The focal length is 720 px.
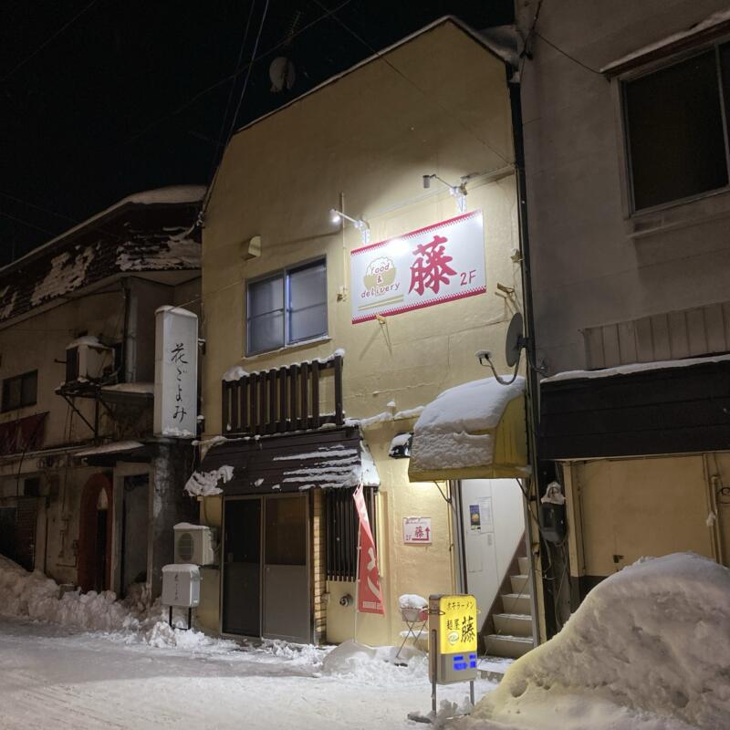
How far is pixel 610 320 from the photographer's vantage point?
8.63 meters

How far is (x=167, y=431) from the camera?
44.7 ft

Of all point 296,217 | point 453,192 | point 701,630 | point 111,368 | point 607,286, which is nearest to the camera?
point 701,630

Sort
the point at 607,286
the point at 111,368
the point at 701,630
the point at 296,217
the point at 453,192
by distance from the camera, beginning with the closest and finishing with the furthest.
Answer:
the point at 701,630 < the point at 607,286 < the point at 453,192 < the point at 296,217 < the point at 111,368

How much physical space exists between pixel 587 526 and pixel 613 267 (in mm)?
3145

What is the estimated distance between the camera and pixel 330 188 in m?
12.4

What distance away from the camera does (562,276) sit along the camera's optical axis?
9.11 meters

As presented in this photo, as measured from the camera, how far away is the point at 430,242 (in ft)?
35.4

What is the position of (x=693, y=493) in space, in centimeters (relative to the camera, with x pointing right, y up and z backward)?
(367, -143, -802)

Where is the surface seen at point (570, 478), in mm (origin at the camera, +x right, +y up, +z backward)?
(2516, -1389, -8789)

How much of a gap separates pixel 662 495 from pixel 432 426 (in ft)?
9.40

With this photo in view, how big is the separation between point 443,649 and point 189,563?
7.29m

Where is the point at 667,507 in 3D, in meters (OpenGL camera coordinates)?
(3.45, -1.63, -8.20)

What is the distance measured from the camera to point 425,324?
1076 centimetres

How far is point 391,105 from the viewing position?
1166cm

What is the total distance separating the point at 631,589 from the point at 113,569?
12680 mm

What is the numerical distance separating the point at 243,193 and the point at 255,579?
731cm

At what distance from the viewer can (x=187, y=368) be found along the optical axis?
46.2ft

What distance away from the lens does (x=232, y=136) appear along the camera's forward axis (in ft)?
47.5

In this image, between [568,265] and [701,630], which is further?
[568,265]

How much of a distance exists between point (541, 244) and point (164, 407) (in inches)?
307

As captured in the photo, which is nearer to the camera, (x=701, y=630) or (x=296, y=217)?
(x=701, y=630)

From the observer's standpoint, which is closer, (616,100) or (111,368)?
(616,100)
